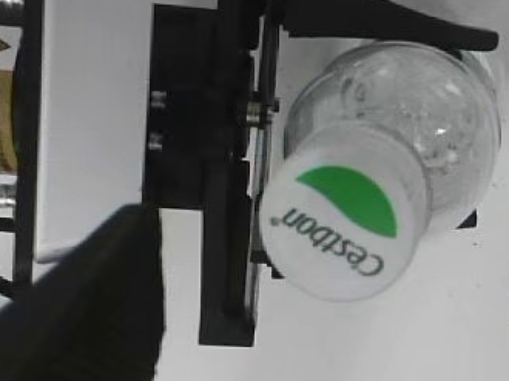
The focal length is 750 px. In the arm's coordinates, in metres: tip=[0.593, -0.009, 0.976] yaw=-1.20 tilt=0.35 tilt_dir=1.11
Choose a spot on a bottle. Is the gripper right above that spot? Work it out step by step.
Bottle: at (394, 134)
Going straight down, the gripper lands at: (365, 222)
Error right in the image ≈ 0.003 m
Error up in the image ≈ 0.014 m
Image right, in the arm's axes = (cos(yaw), sin(yaw)) = (cos(-1.20), sin(-1.20)) = (0.362, -0.932)
Image up, in the arm's axes = (-sin(yaw), cos(yaw)) = (0.932, 0.362)
Move = error right * image right + error up * image up = 0.003 * (0.362, -0.932) + 0.014 * (0.932, 0.362) = (0.014, 0.002) m
Target = tip + move = (0.593, -0.009) + (0.014, 0.002) = (0.607, -0.007) m
Distance to move = sqrt(0.014^2 + 0.002^2) = 0.014 m
Lined up (within 0.02 m)? 0.014 < 0.02, so yes
